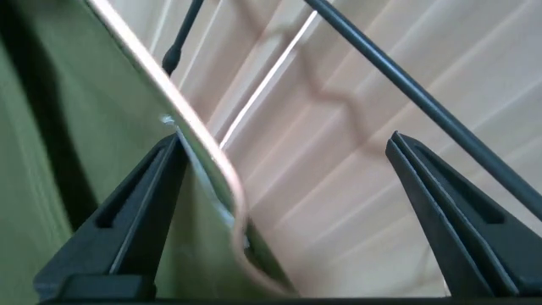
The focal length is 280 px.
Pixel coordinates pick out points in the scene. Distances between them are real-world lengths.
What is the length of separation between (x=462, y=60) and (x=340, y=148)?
11.88 inches

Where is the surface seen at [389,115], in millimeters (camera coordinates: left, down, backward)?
(-257, -81, -592)

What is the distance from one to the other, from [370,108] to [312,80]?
146 mm

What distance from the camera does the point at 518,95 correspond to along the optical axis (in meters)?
0.472

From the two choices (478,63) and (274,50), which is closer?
(478,63)

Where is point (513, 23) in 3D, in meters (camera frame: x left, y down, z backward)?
(-0.389, -0.207, -0.435)

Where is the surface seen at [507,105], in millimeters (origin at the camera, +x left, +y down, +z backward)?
(-425, -85, -487)

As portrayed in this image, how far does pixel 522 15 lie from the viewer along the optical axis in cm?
42.7

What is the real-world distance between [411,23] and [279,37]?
0.284 m

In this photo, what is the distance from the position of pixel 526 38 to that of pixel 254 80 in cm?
54.1

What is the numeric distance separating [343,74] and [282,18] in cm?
19.0

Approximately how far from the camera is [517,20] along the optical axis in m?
0.432

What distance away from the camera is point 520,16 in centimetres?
42.8

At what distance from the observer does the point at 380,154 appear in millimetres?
645

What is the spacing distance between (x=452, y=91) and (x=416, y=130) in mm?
100

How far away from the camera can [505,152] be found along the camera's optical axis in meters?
0.523

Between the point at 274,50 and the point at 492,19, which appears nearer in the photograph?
the point at 492,19

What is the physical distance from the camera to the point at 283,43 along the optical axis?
663mm

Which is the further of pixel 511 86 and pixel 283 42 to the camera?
pixel 283 42

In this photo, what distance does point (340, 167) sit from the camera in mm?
705

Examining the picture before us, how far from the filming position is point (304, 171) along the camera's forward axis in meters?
0.763
